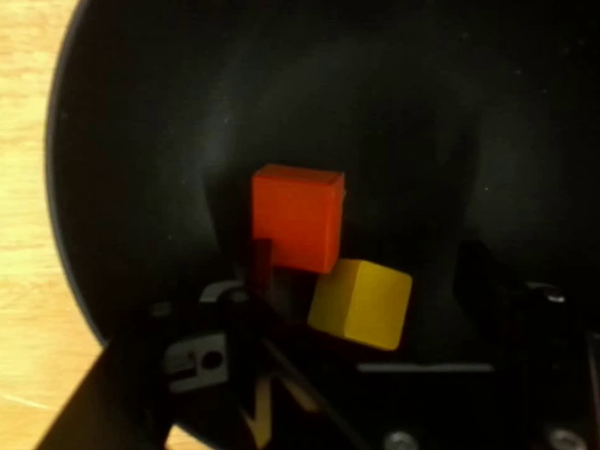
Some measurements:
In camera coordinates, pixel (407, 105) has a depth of 0.17 m.
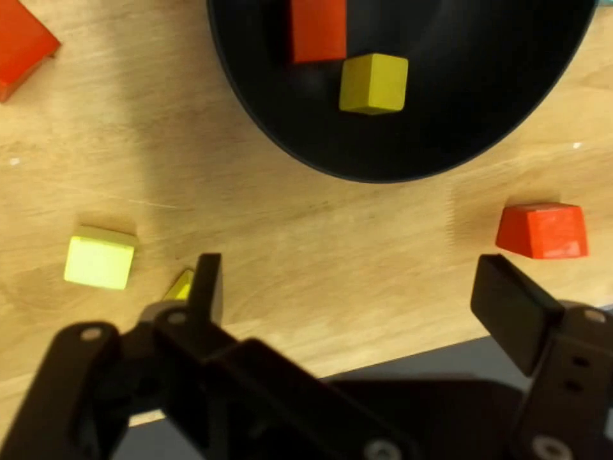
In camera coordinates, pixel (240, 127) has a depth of 0.27 m.
